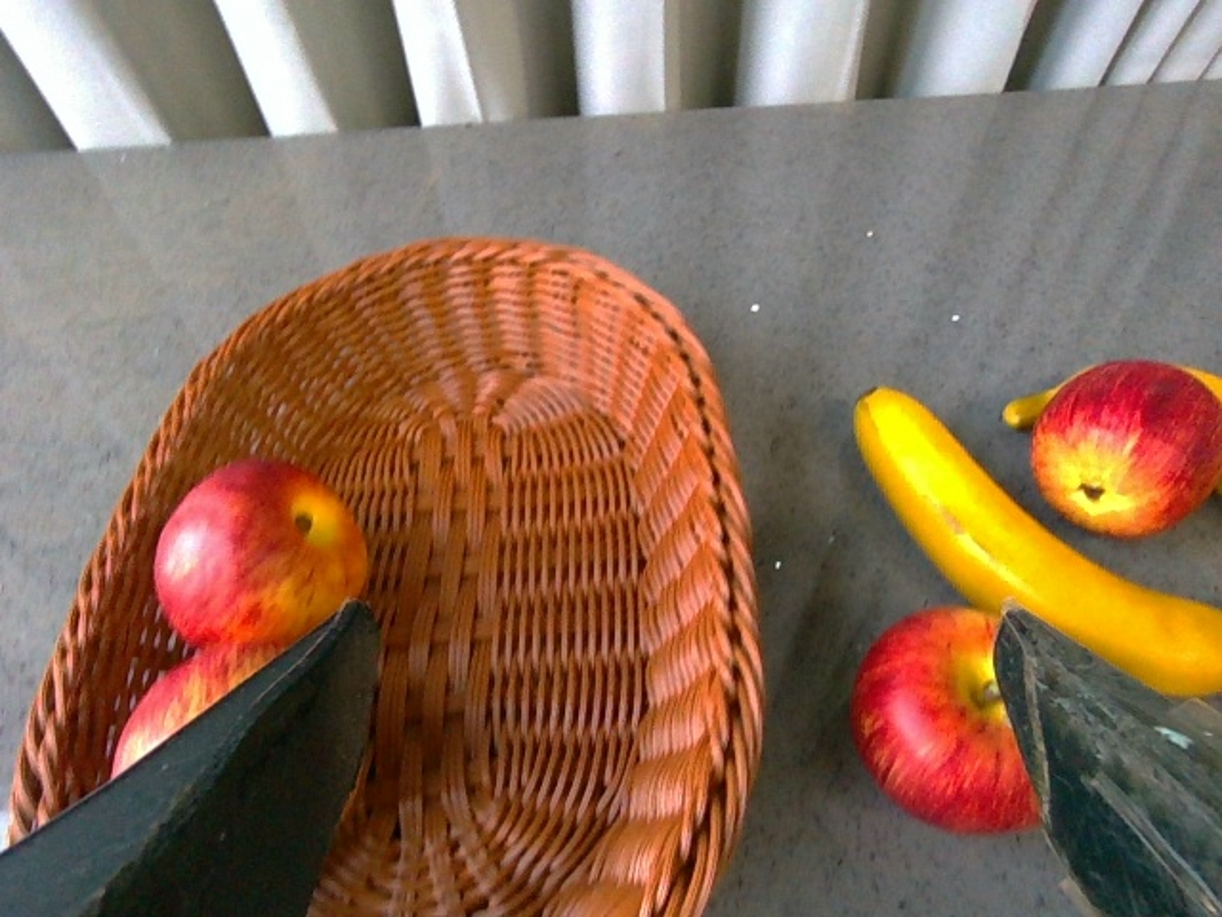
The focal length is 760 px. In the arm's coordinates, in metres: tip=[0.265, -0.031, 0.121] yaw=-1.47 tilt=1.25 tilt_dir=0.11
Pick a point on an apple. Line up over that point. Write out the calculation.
Apple: at (936, 744)
Where the gripper would land: (646, 882)
Offset right in the image: about 0.088 m
Offset up in the image: about 0.038 m
Image right, in the arm's axes = (cos(yaw), sin(yaw)) = (cos(-1.47), sin(-1.47)) = (0.101, -0.995)
Image up, in the arm's axes = (-sin(yaw), cos(yaw)) = (0.995, 0.101)
Move = offset right * image right + offset up * image up = 0.088 * (0.101, -0.995) + 0.038 * (0.995, 0.101) = (0.047, -0.084) m
New position = tip + move = (0.265, -0.031) + (0.047, -0.084) = (0.312, -0.115) m
Length of the move = sqrt(0.047^2 + (-0.084)^2) = 0.096 m
Lined up before moving (within 0.02 m)? 0.096 >= 0.02, so no
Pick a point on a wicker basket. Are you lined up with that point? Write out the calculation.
Wicker basket: at (506, 405)
Where the gripper would land: (646, 882)
Offset right in the image: about -0.062 m
Offset up in the image: about 0.226 m
Image right, in the arm's axes = (cos(yaw), sin(yaw)) = (cos(-1.47), sin(-1.47)) = (0.101, -0.995)
Image up, in the arm's axes = (-sin(yaw), cos(yaw)) = (0.995, 0.101)
Move = offset right * image right + offset up * image up = -0.062 * (0.101, -0.995) + 0.226 * (0.995, 0.101) = (0.219, 0.085) m
New position = tip + move = (0.265, -0.031) + (0.219, 0.085) = (0.484, 0.054) m
Length of the move = sqrt(0.219^2 + 0.085^2) = 0.235 m
Lined up (within 0.02 m)? 0.235 >= 0.02, so no
